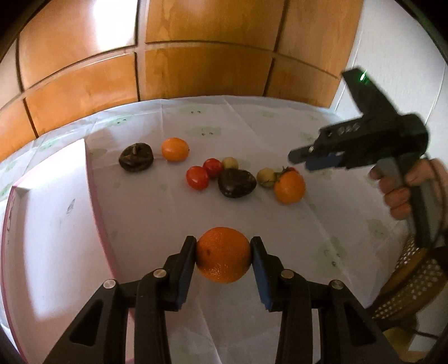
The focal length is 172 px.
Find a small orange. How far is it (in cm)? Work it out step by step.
Location: (175, 149)
Edges: (161, 151), (189, 148)
Span in pixels = sqrt((189 - 161)^2 + (151 - 148)^2) = 28 px
Actual span ≈ 3.8 cm
Depth = focal length * actual span / span in pixels = 172 * 3.8 / 28 = 23.3 cm
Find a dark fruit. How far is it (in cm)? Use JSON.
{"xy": [137, 160], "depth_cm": 19.8}
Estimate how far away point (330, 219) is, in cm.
20.4
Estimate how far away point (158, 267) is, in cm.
13.9
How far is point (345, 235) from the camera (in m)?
0.19
